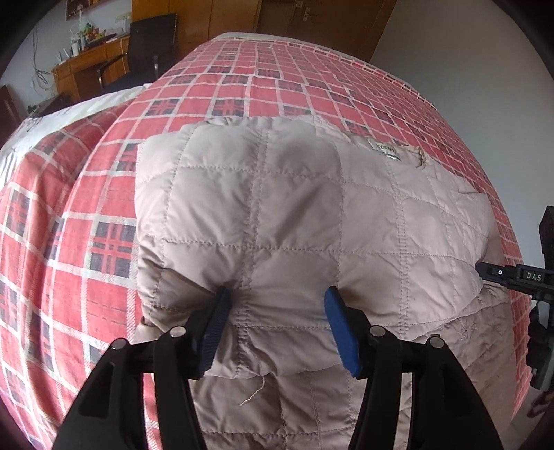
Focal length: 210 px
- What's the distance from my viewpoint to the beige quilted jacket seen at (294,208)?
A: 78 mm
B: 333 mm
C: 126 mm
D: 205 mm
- C: 126 mm
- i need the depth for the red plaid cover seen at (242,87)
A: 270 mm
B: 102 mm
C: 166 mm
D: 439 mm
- A: 270 mm
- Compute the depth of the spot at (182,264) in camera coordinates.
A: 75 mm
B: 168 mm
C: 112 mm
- C: 112 mm
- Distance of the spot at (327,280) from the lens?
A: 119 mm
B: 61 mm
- A: 119 mm
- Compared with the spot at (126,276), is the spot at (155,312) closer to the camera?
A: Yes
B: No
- A: Yes
